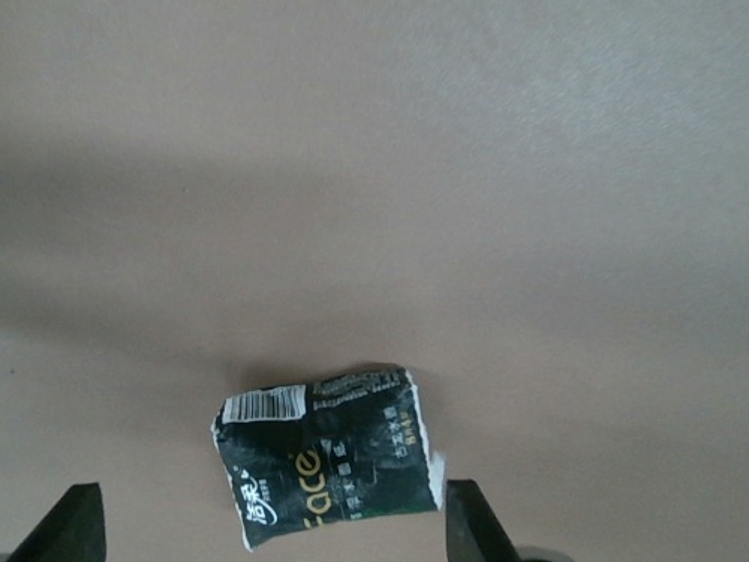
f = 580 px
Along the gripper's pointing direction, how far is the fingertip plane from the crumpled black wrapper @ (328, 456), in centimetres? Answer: Approx. 3 cm.
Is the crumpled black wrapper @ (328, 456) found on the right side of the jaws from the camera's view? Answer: Yep.
